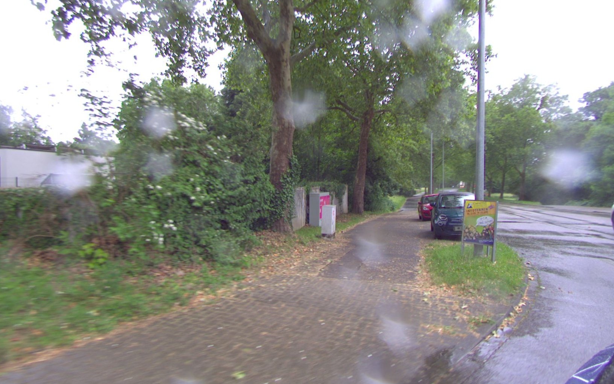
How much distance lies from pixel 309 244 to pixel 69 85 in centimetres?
642

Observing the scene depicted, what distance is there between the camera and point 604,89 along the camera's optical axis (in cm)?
6600

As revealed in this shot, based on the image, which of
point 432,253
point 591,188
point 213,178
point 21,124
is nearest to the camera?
point 21,124

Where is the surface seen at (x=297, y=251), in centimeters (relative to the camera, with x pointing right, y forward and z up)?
(-23, 890, -135)

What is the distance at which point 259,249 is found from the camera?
844 centimetres

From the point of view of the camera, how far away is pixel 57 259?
5.43 meters

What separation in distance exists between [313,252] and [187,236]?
3.16 metres

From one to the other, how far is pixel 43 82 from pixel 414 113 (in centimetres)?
2551

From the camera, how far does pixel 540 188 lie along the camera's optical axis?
68.5 meters

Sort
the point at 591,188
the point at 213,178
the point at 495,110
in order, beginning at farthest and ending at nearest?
the point at 495,110
the point at 591,188
the point at 213,178

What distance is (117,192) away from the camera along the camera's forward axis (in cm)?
633

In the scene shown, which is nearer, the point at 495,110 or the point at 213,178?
the point at 213,178

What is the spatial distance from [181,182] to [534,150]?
206 feet

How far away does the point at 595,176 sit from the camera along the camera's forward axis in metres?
39.5

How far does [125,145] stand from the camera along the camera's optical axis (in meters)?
5.71

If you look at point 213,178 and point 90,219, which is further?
point 213,178

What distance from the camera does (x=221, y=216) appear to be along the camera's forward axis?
314 inches

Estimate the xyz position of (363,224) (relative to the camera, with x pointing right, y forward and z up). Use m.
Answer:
(2.73, 18.51, -1.50)

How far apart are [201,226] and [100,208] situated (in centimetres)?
216

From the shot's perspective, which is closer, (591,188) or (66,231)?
(66,231)

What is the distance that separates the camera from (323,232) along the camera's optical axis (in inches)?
452

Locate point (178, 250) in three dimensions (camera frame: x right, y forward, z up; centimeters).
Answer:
(-236, 674, -104)

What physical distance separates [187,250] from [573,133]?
58.6 m
